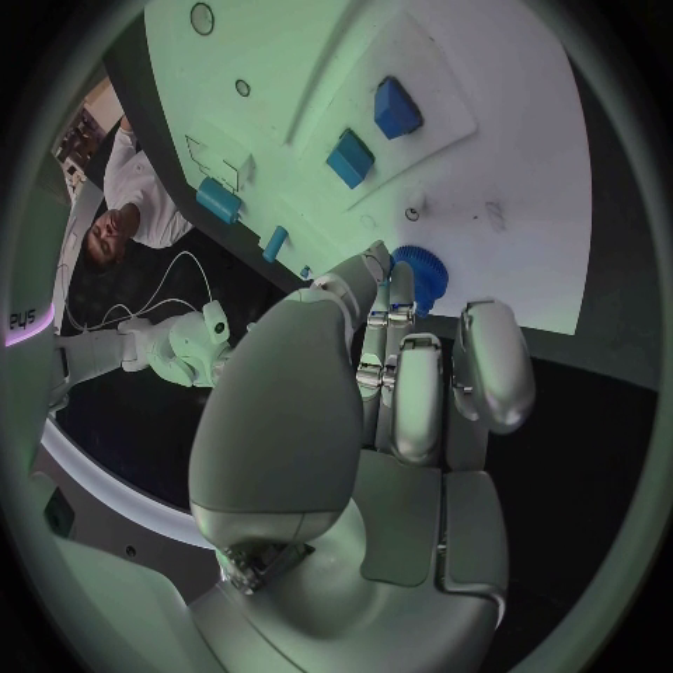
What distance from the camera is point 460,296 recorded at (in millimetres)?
172

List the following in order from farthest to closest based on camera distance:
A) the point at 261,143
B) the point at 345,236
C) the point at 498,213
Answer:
1. the point at 345,236
2. the point at 261,143
3. the point at 498,213

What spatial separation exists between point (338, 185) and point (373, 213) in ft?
0.12

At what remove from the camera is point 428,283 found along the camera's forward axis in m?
0.16

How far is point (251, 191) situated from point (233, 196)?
37 millimetres

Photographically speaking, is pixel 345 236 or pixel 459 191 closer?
pixel 459 191

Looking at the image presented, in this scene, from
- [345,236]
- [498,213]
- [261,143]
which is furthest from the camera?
[345,236]

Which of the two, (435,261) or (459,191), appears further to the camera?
(435,261)

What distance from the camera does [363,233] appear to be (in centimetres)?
17.7

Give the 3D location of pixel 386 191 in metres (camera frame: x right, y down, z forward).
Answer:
(0.034, -0.086, 0.121)

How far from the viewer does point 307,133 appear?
0.10 meters

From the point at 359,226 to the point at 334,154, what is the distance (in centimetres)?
8.7

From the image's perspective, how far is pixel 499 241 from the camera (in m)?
0.10

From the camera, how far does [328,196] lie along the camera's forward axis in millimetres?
150

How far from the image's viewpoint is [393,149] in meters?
0.08

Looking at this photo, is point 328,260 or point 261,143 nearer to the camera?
point 261,143

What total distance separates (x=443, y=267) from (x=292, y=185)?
153 millimetres

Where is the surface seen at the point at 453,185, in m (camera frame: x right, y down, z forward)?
(0.068, -0.074, 0.088)

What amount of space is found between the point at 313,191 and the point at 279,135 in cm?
5.4

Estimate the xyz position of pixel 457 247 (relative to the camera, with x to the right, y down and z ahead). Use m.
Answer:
(0.092, -0.057, 0.126)

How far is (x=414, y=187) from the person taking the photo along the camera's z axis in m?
0.11

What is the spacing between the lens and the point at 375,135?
8.1 centimetres
